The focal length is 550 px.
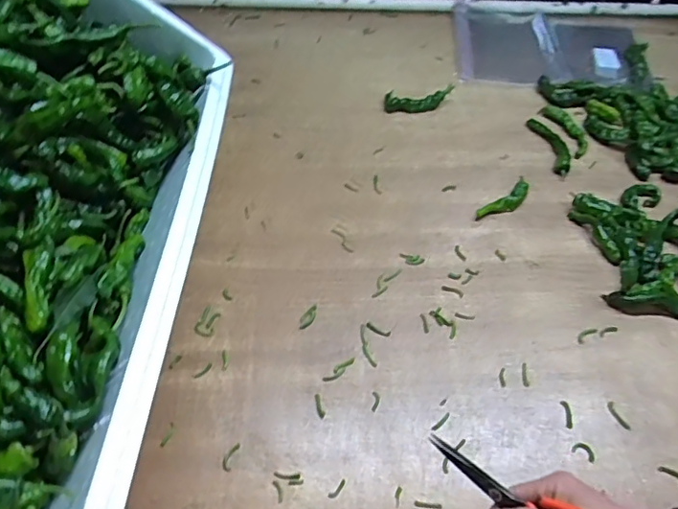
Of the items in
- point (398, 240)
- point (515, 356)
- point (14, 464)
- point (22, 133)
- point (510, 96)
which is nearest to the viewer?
point (14, 464)

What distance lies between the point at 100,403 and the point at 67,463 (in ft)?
0.158

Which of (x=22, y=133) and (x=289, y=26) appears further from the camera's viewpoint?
(x=289, y=26)

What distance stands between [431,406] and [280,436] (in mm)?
176

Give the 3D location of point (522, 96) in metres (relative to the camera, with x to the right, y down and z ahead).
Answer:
(0.340, -0.293, 1.026)

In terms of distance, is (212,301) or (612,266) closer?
(212,301)

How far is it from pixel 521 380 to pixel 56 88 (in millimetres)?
593

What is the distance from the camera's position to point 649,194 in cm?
86.9

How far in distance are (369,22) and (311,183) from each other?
1.666 feet

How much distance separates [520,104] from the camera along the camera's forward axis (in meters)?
1.015

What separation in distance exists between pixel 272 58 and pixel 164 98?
0.483m

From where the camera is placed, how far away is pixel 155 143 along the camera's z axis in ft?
1.951

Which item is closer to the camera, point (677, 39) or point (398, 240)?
point (398, 240)

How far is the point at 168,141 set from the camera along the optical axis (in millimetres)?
576

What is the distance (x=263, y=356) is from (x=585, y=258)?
0.476m

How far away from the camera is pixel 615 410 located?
0.652m

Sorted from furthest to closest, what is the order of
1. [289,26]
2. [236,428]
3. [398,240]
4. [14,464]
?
[289,26] → [398,240] → [236,428] → [14,464]

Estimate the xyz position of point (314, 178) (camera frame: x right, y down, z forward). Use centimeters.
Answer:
(-3.8, -11.8, 85.9)

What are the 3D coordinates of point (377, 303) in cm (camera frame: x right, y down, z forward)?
(5.0, 6.4, 72.0)

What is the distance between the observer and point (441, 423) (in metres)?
0.628

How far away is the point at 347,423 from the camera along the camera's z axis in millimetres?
618

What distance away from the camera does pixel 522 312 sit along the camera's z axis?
2.388 ft

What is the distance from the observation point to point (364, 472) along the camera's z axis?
58.4 centimetres
